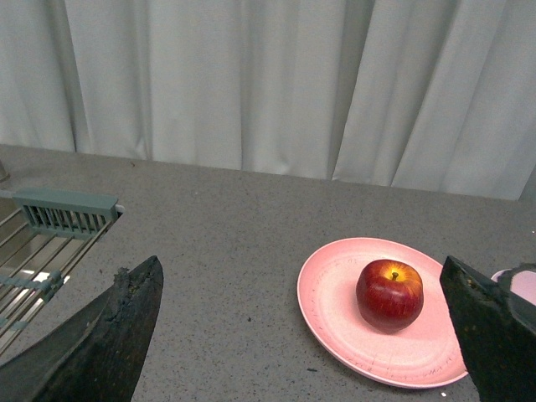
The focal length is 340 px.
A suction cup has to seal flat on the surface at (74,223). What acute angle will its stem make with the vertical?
85°
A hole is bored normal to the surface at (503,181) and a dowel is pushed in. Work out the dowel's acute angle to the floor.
1°
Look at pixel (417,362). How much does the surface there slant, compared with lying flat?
1°
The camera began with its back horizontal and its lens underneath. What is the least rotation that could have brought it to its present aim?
58°
